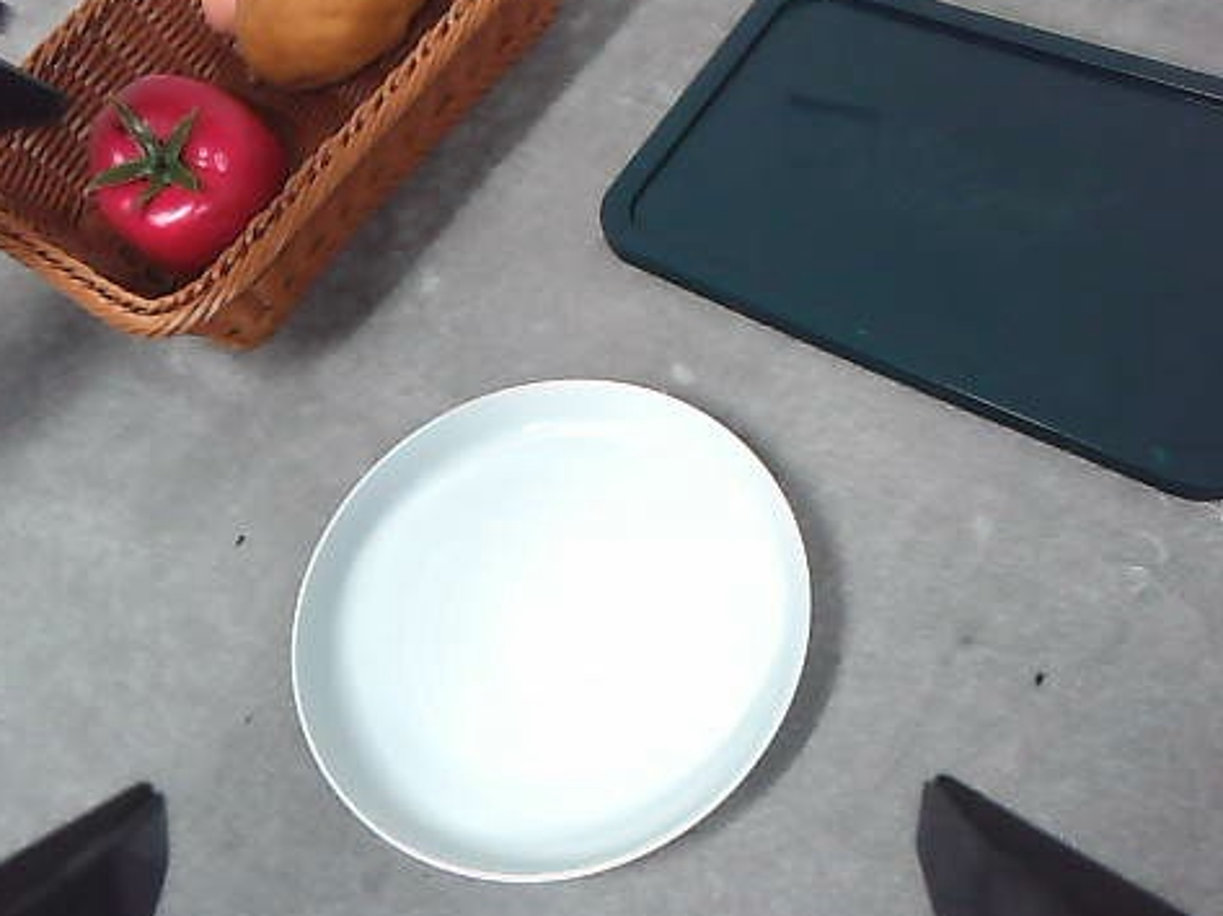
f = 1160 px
**Depth estimate for the white plate at pixel column 557, row 622, please.
a. 230 mm b. 416 mm**
b

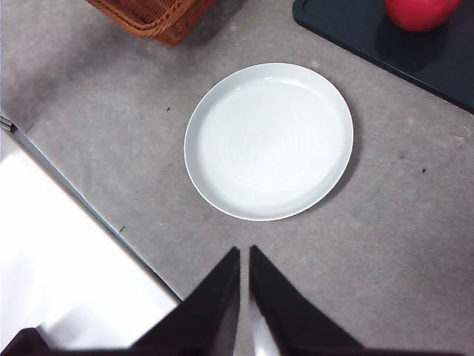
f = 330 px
**Depth estimate for the tray at pixel column 355, row 33, please.
a. 215 mm b. 391 mm**
b

